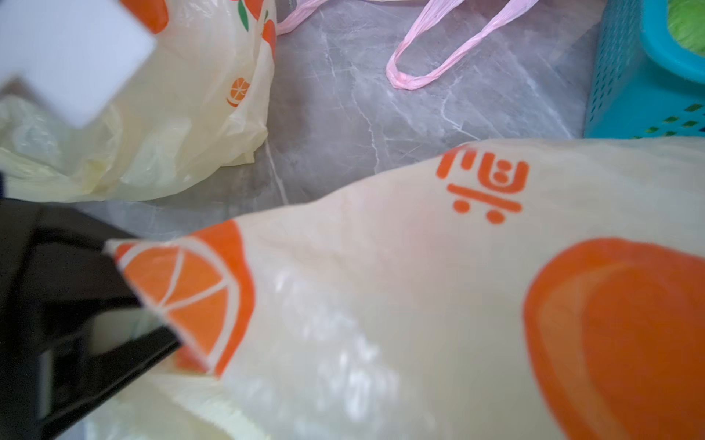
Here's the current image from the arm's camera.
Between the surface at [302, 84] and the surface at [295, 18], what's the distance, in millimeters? That's roughly 99 mm.
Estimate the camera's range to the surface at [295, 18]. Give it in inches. The surface at [295, 18] sits about 12.8 in away.
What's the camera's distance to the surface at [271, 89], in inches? 11.9 in or so.
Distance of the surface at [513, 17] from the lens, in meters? Around 0.229 m.
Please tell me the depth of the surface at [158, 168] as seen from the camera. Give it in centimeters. It's roughly 21.2 cm from the lens.
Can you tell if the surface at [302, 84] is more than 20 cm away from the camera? yes
